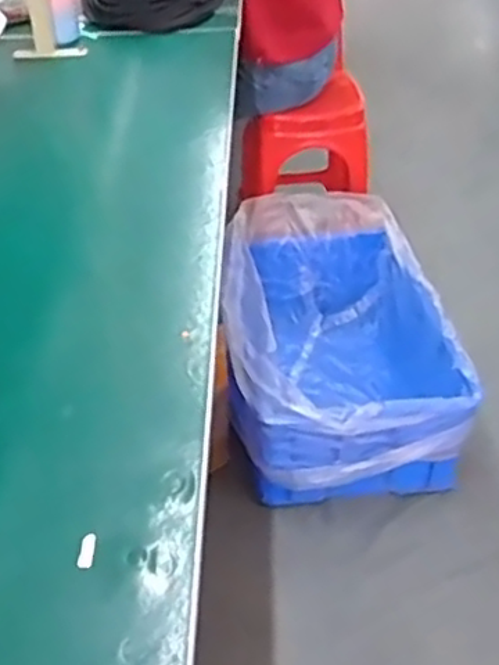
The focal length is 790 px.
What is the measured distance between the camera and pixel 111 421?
1772 mm

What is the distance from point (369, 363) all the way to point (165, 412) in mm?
492

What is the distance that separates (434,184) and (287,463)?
1.221 metres

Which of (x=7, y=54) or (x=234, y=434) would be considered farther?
(x=234, y=434)

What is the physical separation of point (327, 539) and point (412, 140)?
1330 millimetres

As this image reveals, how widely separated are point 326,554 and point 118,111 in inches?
35.94

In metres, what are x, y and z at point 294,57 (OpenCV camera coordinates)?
(0.093, -0.603, 1.783)

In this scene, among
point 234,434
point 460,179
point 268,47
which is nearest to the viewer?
point 234,434

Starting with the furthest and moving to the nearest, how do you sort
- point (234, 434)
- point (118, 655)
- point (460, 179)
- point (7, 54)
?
point (460, 179)
point (234, 434)
point (7, 54)
point (118, 655)

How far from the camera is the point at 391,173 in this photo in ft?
7.801

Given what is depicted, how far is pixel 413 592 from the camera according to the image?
147.1cm

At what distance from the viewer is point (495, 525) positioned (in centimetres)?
156.5

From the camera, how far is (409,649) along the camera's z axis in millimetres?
1389

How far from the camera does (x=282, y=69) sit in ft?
5.998

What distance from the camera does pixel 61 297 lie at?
165.8cm

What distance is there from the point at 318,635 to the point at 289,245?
0.888 meters

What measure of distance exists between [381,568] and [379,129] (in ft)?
4.426

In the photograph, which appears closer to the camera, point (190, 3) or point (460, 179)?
point (190, 3)

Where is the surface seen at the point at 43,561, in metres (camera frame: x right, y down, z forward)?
(-0.161, 0.179, 0.593)

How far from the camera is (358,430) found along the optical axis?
1393mm

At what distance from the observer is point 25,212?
156.0cm

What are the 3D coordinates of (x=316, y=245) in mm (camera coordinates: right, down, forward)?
(151, -200, 1875)

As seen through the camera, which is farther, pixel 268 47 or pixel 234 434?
pixel 268 47
